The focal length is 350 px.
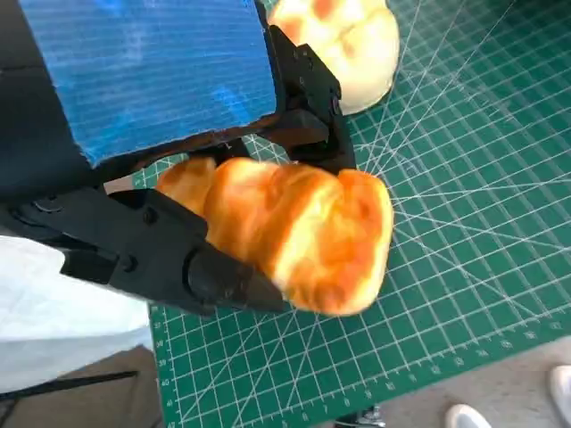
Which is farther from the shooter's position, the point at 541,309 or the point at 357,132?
the point at 357,132

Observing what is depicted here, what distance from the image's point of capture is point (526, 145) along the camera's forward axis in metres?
0.164

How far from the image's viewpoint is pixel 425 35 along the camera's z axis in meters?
0.207

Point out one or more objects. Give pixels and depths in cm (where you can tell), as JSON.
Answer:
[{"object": "round bun", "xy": [352, 45], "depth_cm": 17.0}, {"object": "golden long bread", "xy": [303, 232]}]

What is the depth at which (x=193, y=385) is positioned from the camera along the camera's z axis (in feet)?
0.555

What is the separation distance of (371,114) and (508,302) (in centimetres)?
11.6

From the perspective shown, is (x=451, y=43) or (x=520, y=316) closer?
(x=520, y=316)

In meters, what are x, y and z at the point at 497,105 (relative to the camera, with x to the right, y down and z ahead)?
(0.108, -0.056, 0.176)

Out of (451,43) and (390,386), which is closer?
(390,386)

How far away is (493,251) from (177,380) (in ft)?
0.524

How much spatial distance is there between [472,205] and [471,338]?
2.33 inches

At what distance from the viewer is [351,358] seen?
15.2cm

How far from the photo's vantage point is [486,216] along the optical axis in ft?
0.516

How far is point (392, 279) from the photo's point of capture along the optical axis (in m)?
0.160

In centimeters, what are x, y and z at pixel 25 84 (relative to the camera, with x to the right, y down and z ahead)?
(-3.7, -1.9, 4.9)

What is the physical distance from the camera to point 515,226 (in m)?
0.152

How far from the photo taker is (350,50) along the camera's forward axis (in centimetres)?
17.1
